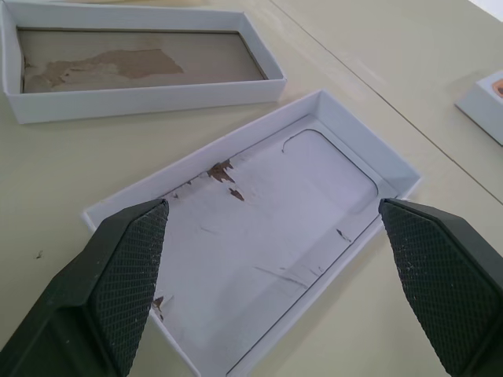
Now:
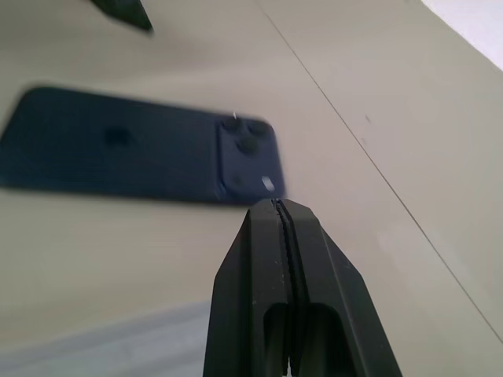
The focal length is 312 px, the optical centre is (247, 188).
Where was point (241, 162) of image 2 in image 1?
out of view
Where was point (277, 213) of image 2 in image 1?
on the gripper
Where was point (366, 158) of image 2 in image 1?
out of view
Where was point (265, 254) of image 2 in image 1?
on the gripper
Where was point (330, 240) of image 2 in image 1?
on the gripper
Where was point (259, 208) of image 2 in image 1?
on the gripper
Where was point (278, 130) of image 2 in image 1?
out of view
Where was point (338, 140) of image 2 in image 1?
out of view
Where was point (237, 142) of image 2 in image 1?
out of view
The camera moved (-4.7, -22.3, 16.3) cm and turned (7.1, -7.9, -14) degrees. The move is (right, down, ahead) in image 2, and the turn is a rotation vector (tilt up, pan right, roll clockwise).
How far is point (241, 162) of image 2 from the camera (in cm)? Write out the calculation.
In image 1: out of view, so can't triangulate
Depth: about 19.8 cm
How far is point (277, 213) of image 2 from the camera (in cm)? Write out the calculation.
In image 1: it moves with the camera, so can't triangulate
Depth: about 8.1 cm
